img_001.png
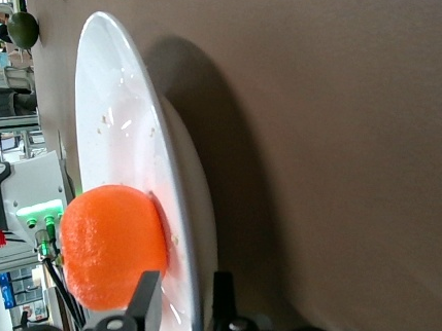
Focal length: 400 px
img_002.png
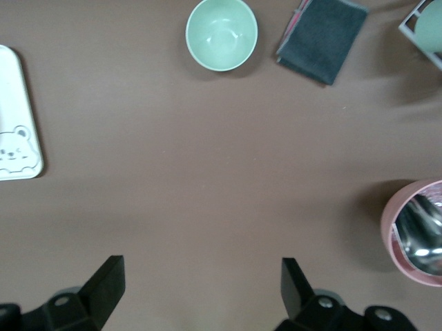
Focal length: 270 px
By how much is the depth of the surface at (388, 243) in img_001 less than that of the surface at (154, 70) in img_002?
41.3 centimetres.

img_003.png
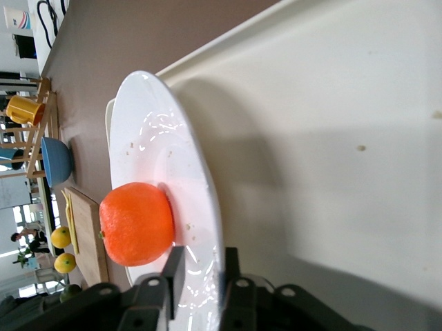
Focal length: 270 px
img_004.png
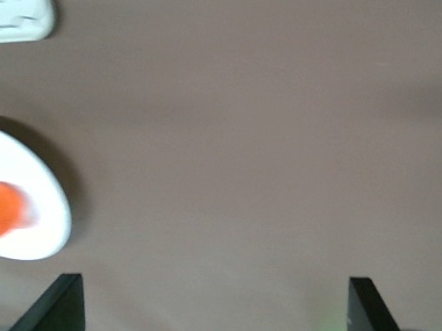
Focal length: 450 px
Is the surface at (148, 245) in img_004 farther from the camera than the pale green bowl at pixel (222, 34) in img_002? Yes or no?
Yes.

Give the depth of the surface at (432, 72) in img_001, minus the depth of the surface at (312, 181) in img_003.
-5.1 centimetres.

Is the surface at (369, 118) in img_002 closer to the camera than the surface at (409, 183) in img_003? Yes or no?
No.

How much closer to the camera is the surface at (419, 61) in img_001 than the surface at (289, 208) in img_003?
6.3 centimetres.

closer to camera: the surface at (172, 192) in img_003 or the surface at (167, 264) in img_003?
The surface at (167, 264) in img_003.

